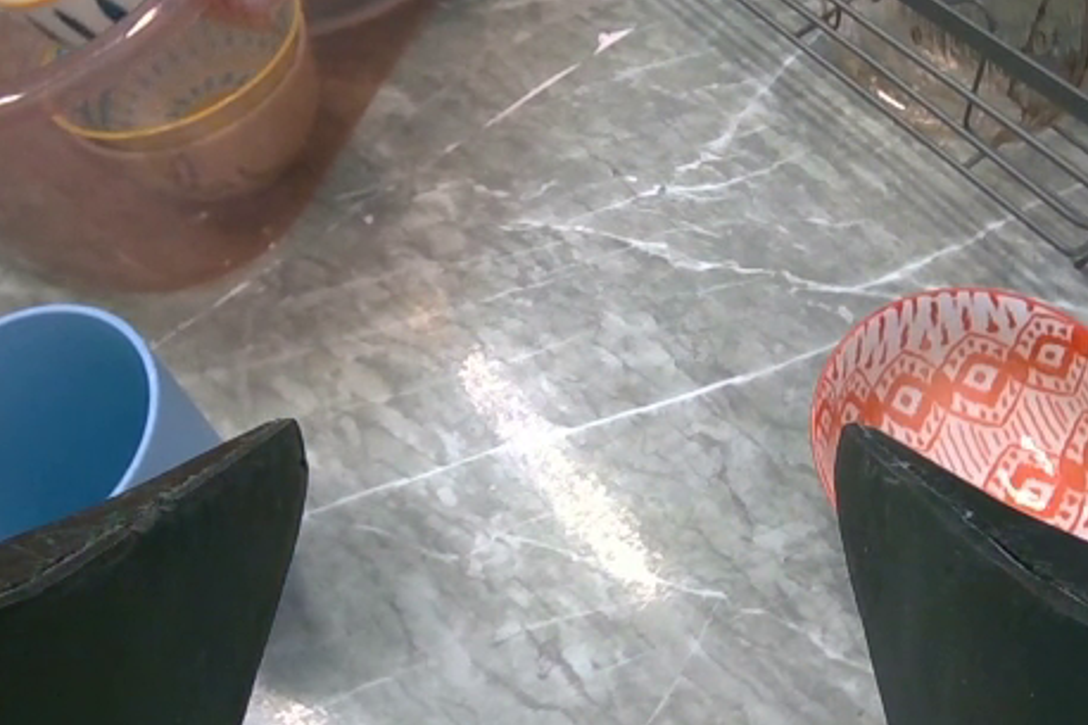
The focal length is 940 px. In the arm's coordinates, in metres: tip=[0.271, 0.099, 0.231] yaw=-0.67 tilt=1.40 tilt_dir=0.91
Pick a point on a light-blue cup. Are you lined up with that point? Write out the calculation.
Light-blue cup: pixel (48, 412)
Where the gripper would land if lowered vertically: (648, 687)
Gap right in the image ≈ -0.198 m
Gap up in the image ≈ 0.076 m
Image right, in the arm's axes = (cos(yaw), sin(yaw)) = (cos(-0.67), sin(-0.67)) = (0.784, -0.621)
Image up, in the arm's axes = (-sin(yaw), cos(yaw)) = (0.621, 0.784)
Move = gap right × image right + gap up × image up = -0.198 × (0.784, -0.621) + 0.076 × (0.621, 0.784) = (-0.108, 0.183) m
New position = tip + move = (0.271, 0.099) + (-0.108, 0.183) = (0.163, 0.282) m
Distance to move = √((-0.108)² + 0.183²) = 0.212 m
Lined up (within 0.02 m)? 0.212 ≥ 0.02, so no
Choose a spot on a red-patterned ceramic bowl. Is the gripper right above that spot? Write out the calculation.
Red-patterned ceramic bowl: pixel (977, 376)
Where the gripper would land if lowered vertically: (648, 687)
Gap right in the image ≈ 0.133 m
Gap up in the image ≈ 0.109 m
Image right, in the arm's axes = (cos(yaw), sin(yaw)) = (cos(-0.67), sin(-0.67)) = (0.784, -0.621)
Image up, in the arm's axes = (-sin(yaw), cos(yaw)) = (0.621, 0.784)
Move = gap right × image right + gap up × image up = 0.133 × (0.784, -0.621) + 0.109 × (0.621, 0.784) = (0.172, 0.003) m
New position = tip + move = (0.271, 0.099) + (0.172, 0.003) = (0.443, 0.102) m
Distance to move = √(0.172² + 0.003²) = 0.172 m
Lined up (within 0.02 m)? 0.172 ≥ 0.02, so no
